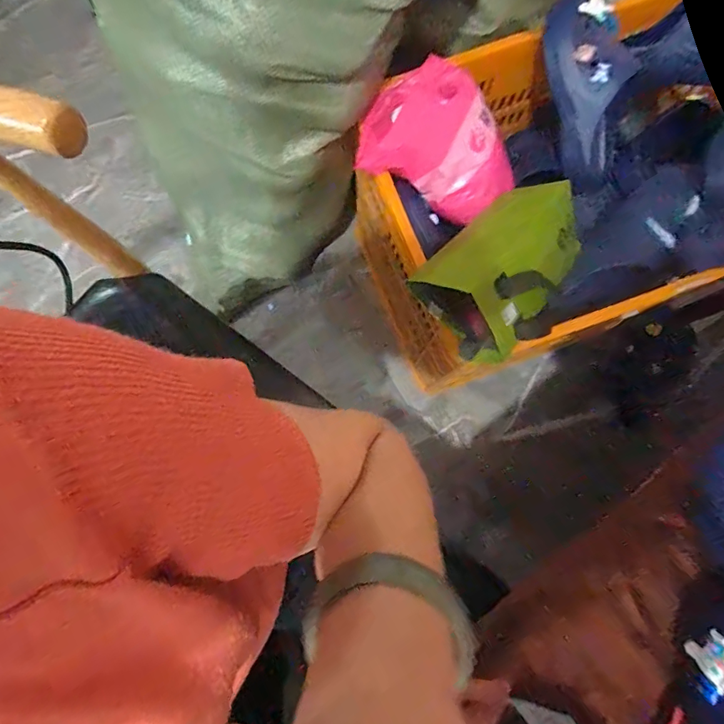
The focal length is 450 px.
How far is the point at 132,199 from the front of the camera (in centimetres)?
109.1

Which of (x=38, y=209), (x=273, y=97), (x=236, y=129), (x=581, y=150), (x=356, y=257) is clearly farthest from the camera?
(x=356, y=257)

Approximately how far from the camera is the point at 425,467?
3.209ft

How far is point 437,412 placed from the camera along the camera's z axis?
1005 millimetres

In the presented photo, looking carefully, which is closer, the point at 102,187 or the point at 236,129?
the point at 236,129

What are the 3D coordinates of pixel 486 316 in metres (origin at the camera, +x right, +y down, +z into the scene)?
(0.149, -0.054, 0.542)

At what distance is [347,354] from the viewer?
1028 millimetres

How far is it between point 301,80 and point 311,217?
295mm

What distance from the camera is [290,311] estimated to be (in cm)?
104.5

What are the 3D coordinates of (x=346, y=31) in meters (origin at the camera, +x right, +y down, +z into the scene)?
(-0.018, -0.378, 0.518)

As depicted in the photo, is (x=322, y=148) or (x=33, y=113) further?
(x=322, y=148)

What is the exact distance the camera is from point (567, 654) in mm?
388

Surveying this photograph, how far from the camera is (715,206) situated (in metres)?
0.681

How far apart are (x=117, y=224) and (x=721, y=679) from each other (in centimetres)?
128.6

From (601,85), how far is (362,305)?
1.903ft

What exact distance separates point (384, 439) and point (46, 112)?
31.7 cm

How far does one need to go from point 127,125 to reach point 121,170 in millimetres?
105

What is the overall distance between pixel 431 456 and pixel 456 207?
1.734 feet

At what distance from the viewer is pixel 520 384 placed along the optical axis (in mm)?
990

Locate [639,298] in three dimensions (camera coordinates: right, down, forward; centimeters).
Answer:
(39.5, -9.0, 64.9)

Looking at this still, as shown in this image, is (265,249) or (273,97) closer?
(273,97)

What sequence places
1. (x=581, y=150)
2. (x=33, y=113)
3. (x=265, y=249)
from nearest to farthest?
(x=33, y=113)
(x=581, y=150)
(x=265, y=249)

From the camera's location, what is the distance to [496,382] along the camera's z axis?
994 mm
